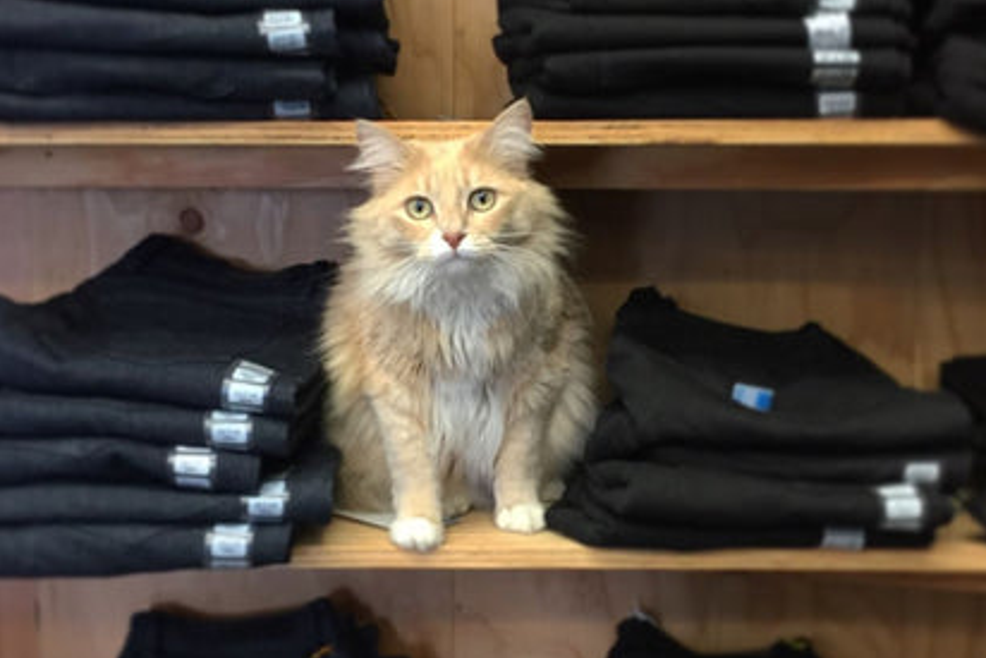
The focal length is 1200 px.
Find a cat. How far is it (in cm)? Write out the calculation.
Location: (455, 336)
Edge pixels: (436, 546), (460, 139)
Size in the image = sqrt((460 - 436)**2 + (546 - 139)**2) = 408 px
Physical size ~ 34.9 cm
Distance = focal length * physical size / size in the image = 1200 * 34.9 / 408 = 102.6 cm
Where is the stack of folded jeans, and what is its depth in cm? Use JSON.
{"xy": [704, 8], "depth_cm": 95.1}
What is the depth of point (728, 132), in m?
0.94
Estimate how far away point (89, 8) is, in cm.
93.3
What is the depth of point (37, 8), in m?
0.93
